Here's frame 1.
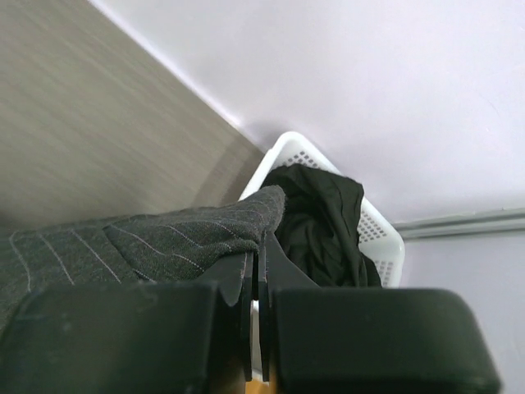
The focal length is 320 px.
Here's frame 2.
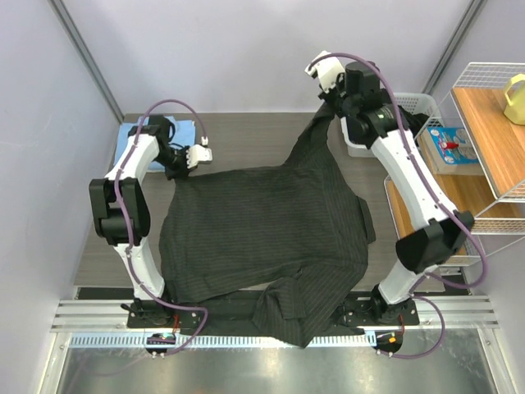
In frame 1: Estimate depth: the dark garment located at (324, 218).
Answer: Roughly 500 mm
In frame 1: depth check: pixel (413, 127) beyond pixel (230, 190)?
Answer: No
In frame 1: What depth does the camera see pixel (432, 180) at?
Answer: Roughly 506 mm
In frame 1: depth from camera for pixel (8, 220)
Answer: Roughly 367 mm
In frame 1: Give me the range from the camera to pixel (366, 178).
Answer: Roughly 567 mm
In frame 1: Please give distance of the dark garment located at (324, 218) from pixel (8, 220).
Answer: Roughly 411 mm
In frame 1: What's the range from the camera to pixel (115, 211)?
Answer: Roughly 435 mm
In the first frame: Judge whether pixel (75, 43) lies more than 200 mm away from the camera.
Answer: Yes
